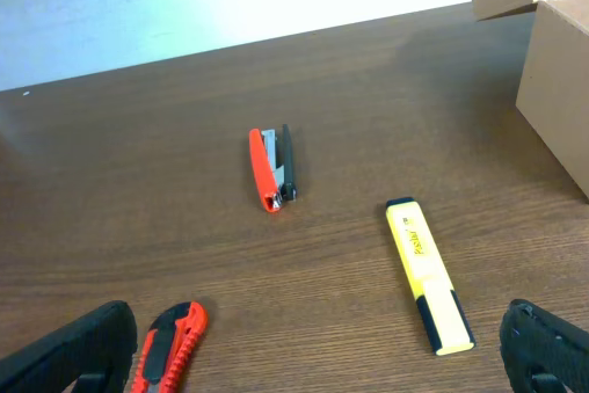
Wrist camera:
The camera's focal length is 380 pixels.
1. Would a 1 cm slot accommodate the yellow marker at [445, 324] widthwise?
No.
